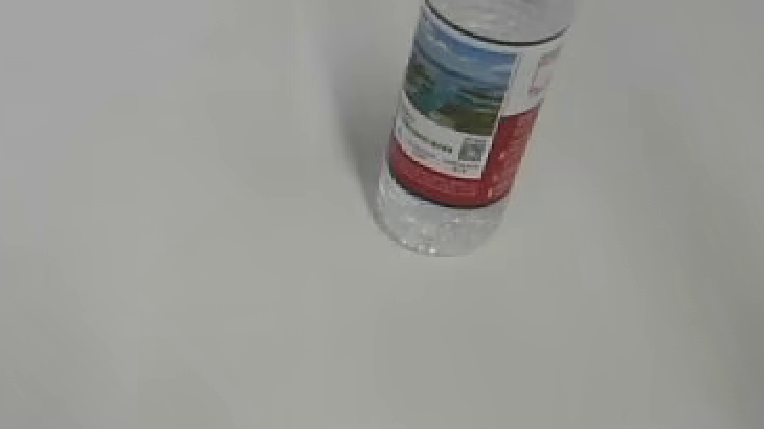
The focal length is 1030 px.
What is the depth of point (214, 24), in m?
0.60
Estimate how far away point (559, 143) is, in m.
0.55
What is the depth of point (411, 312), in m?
0.46
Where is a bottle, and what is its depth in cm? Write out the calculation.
Location: (474, 88)
Edges: (410, 46), (547, 85)
Apparent size = √((547 − 410)² + (85 − 46)²) = 142 px
Actual size ≈ 5.8 cm
Depth = focal length × actual size / apparent size = 1030 × 5.8 / 142 = 42.1 cm
